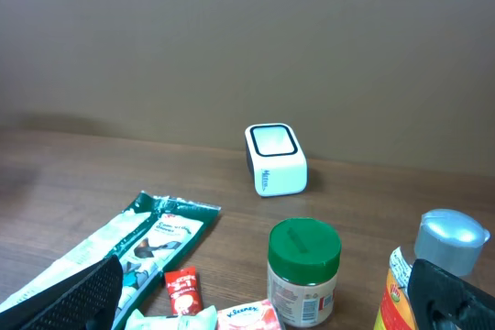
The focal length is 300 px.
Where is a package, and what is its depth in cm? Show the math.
Position in the image: (248, 316)
Edge pixels: (217, 314), (276, 314)
Apparent size = 276 - 217 = 59 px
True size ≈ 5.2 cm
Distance from the camera = focal length · true size / apparent size = 300 · 5.2 / 59 = 26.4 cm
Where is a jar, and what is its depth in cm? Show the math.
Position in the image: (303, 239)
Edge pixels: (268, 272), (336, 272)
Apparent size = 336 - 268 = 68 px
True size ≈ 6.1 cm
Distance from the camera = focal length · true size / apparent size = 300 · 6.1 / 68 = 26.9 cm
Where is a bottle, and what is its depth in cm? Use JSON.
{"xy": [453, 236], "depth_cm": 17.1}
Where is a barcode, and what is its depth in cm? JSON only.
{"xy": [310, 303], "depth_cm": 26.1}
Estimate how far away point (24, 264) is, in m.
0.352
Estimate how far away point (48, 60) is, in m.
0.698
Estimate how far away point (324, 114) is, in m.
0.592
